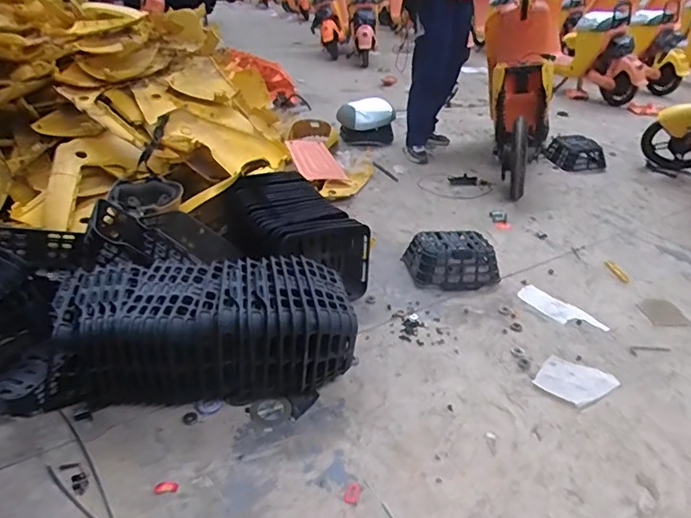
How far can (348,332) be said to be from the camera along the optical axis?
125.1cm

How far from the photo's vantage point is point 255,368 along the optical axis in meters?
1.22

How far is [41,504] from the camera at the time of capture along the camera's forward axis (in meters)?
1.00

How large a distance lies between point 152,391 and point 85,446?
0.599 feet

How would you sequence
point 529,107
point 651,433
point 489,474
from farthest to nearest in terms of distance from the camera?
point 529,107, point 651,433, point 489,474

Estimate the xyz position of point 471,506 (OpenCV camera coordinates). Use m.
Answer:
(0.266, 0.526, 1.074)

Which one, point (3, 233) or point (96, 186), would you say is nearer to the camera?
point (3, 233)

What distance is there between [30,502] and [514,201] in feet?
7.29

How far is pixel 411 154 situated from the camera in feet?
9.46

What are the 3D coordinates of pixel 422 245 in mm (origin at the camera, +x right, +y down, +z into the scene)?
(281, -51, 1854)

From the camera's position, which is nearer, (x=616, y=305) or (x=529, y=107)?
(x=616, y=305)

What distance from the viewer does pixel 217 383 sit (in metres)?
1.23

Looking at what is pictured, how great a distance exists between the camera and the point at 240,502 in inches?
41.30

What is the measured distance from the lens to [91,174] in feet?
6.17

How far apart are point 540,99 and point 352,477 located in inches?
83.68

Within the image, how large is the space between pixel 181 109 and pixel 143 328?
1.20 metres

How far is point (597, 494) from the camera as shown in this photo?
3.680 feet

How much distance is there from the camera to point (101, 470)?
107.8 cm

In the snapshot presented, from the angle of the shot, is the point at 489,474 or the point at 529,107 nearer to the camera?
the point at 489,474

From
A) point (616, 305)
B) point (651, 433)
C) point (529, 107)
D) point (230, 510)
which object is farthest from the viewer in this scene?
point (529, 107)

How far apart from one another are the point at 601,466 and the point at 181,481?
95.9cm

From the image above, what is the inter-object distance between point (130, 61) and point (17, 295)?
1322mm

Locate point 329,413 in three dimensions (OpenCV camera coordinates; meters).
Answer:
(-0.041, 0.391, 1.268)
